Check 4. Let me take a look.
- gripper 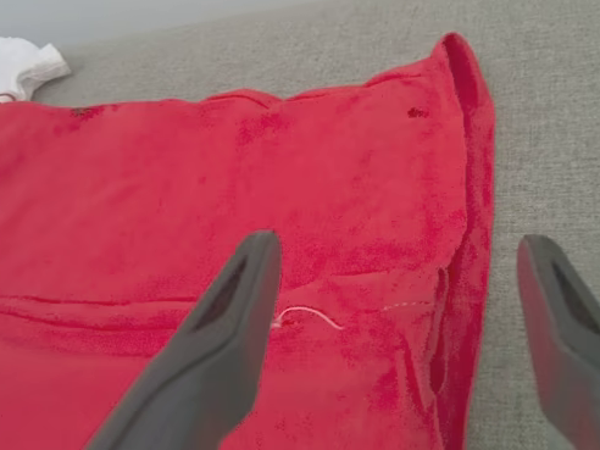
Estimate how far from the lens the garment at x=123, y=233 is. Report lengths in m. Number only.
0.27
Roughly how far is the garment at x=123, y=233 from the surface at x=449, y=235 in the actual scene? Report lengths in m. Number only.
0.14
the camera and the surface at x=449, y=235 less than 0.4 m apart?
Yes.
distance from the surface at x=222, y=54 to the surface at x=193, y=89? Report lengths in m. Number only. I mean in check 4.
0.03
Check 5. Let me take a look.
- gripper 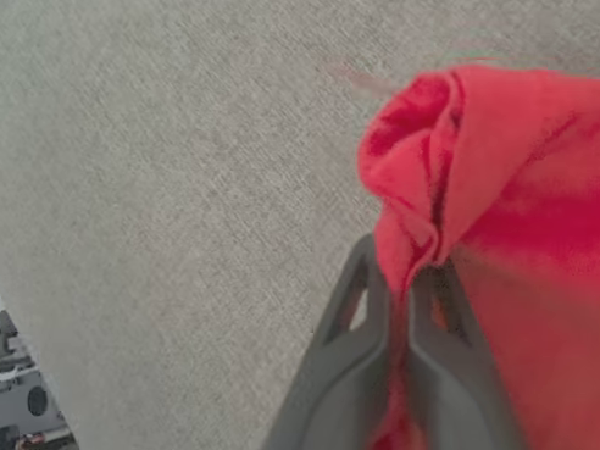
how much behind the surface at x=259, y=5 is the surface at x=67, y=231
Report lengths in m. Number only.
0.06
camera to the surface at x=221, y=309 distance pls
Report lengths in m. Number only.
0.21
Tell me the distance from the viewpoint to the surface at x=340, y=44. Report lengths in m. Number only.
0.18
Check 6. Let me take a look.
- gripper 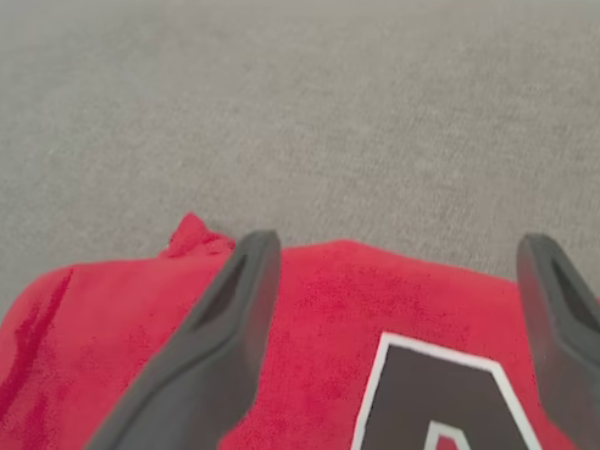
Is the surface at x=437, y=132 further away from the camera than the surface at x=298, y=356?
Yes.
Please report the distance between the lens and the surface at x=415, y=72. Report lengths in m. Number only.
0.30
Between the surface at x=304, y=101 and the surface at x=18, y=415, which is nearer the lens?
surface at x=18, y=415
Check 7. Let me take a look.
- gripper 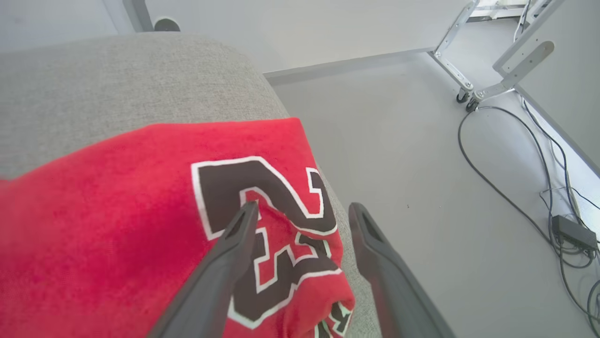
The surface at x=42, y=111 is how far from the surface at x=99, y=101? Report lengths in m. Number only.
0.04
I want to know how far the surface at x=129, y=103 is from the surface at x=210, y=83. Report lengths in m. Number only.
0.07
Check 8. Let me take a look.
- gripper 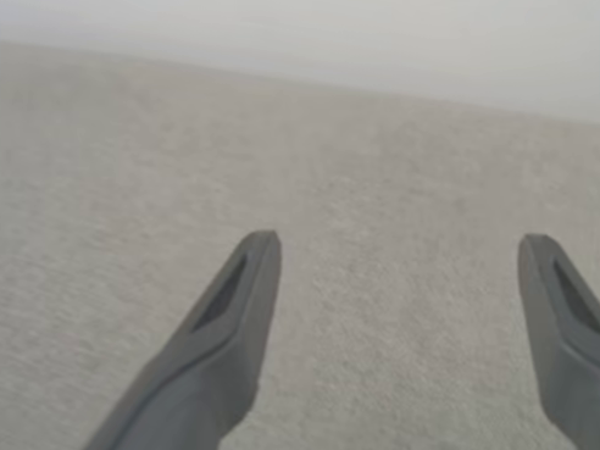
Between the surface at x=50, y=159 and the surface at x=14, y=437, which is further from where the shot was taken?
surface at x=50, y=159
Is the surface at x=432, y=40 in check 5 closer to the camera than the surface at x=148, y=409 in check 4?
No.
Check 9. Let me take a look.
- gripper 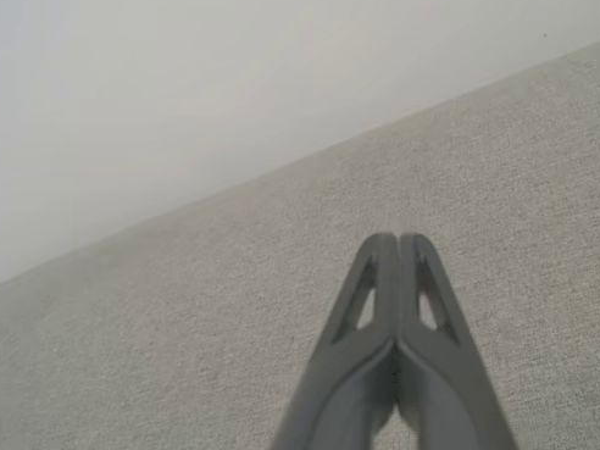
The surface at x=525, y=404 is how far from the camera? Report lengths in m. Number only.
0.21
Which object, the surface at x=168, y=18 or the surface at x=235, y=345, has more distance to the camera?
surface at x=168, y=18
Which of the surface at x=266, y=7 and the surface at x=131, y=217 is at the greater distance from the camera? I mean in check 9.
surface at x=131, y=217
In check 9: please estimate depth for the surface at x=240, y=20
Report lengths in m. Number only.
0.62
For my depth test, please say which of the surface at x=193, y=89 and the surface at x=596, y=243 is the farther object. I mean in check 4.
surface at x=193, y=89
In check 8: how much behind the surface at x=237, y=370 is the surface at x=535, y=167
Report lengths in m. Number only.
0.22
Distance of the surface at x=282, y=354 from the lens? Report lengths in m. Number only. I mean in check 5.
0.19
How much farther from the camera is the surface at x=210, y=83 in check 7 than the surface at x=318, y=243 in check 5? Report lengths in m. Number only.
0.04
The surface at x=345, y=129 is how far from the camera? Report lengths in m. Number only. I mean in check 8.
0.36
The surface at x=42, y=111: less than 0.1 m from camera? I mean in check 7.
No.
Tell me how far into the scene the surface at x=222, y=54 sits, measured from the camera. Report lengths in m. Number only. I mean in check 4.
0.34
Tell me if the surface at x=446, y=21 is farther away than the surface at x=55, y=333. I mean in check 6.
Yes.
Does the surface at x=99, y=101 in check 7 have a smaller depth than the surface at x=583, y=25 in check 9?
Yes.
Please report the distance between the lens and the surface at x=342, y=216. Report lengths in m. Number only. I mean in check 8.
0.29
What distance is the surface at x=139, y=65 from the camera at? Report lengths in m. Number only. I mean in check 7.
0.23
